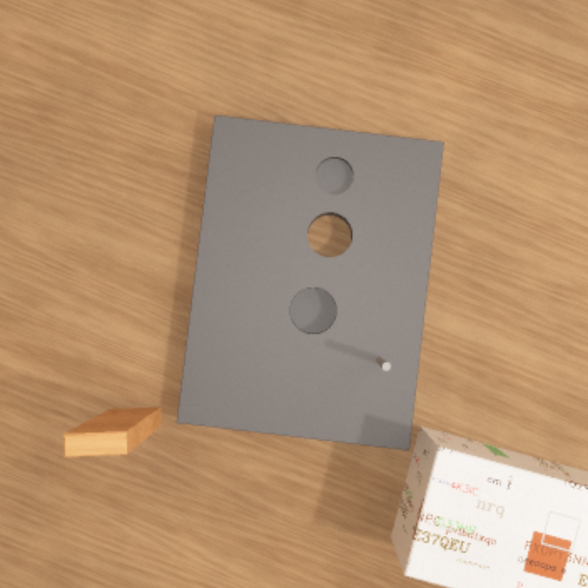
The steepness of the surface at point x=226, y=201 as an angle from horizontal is 0°.
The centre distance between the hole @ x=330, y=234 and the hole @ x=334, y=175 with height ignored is 3.1 centimetres.
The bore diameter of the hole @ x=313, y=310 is 2.5 centimetres.
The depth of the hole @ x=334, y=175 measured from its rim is 0.5 centimetres.
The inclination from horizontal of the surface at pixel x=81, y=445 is 0°.
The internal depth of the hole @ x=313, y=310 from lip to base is 1.2 centimetres.
